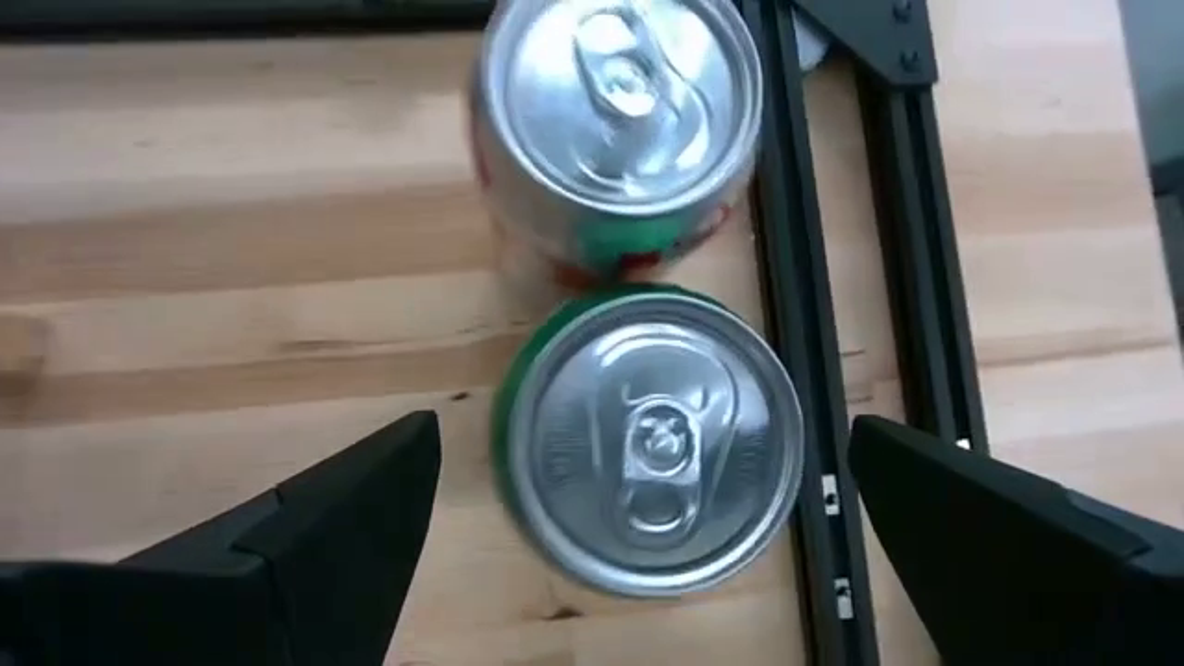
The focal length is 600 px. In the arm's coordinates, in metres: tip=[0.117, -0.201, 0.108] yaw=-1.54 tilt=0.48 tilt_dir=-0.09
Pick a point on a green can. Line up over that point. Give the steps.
Green can: pixel (648, 444)
Going straight down, the gripper lands at: (661, 434)
Offset right in the picture: about -0.003 m
Offset up in the picture: about -0.001 m
Picture right, in the arm's axes = (cos(yaw), sin(yaw)) = (cos(-1.54), sin(-1.54)) = (0.031, -1.000)
Picture up, in the arm's axes = (-sin(yaw), cos(yaw)) = (1.000, 0.031)
Move = offset right * picture right + offset up * picture up = -0.003 * (0.031, -1.000) + (-0.001) * (1.000, 0.031) = (-0.001, 0.003) m
Target = tip + move = (0.117, -0.201) + (-0.001, 0.003) = (0.116, -0.198) m
Length of the move = sqrt((-0.001)^2 + 0.003^2) = 0.003 m
Lined up already (within 0.02 m)? 0.003 < 0.02, so yes
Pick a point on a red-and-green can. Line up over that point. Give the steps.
Red-and-green can: pixel (620, 111)
Going straight down, the gripper lands at: (661, 434)
Offset right in the picture: about -0.008 m
Offset up in the picture: about 0.060 m
Picture right, in the arm's axes = (cos(yaw), sin(yaw)) = (cos(-1.54), sin(-1.54)) = (0.031, -1.000)
Picture up, in the arm's axes = (-sin(yaw), cos(yaw)) = (1.000, 0.031)
Move = offset right * picture right + offset up * picture up = -0.008 * (0.031, -1.000) + 0.060 * (1.000, 0.031) = (0.060, 0.010) m
Target = tip + move = (0.117, -0.201) + (0.060, 0.010) = (0.177, -0.191) m
Length of the move = sqrt(0.060^2 + 0.010^2) = 0.061 m
Lined up already (within 0.02 m)? 0.061 >= 0.02, so no
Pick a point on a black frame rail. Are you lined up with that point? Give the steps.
Black frame rail: pixel (833, 372)
Going straight down, the gripper lands at: (661, 434)
Offset right in the picture: about 0.083 m
Offset up in the picture: about 0.017 m
Picture right, in the arm's axes = (cos(yaw), sin(yaw)) = (cos(-1.54), sin(-1.54)) = (0.031, -1.000)
Picture up, in the arm's axes = (-sin(yaw), cos(yaw)) = (1.000, 0.031)
Move = offset right * picture right + offset up * picture up = 0.083 * (0.031, -1.000) + 0.017 * (1.000, 0.031) = (0.020, -0.082) m
Target = tip + move = (0.117, -0.201) + (0.020, -0.082) = (0.137, -0.283) m
Length of the move = sqrt(0.020^2 + (-0.082)^2) = 0.084 m
Lined up (within 0.02 m)? 0.084 >= 0.02, so no
